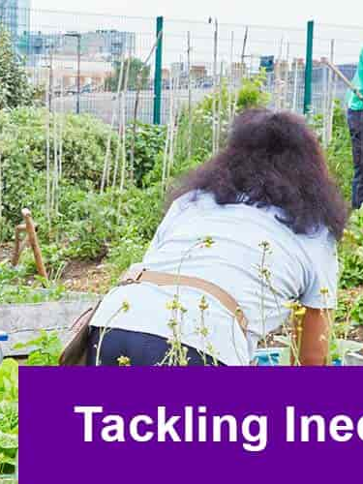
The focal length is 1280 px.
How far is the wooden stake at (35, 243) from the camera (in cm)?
718.4
